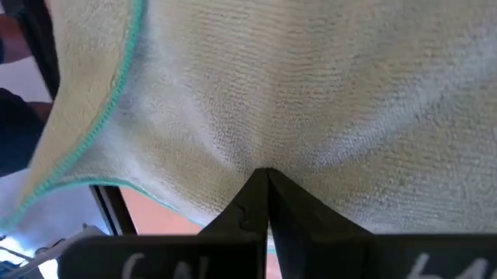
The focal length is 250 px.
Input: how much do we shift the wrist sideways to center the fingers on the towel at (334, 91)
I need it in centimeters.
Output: 2.1 centimeters right
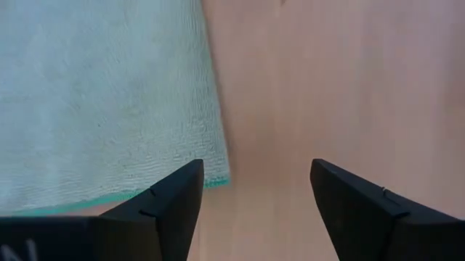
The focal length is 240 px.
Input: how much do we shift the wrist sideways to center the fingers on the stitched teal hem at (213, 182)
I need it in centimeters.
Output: 2.4 centimeters left
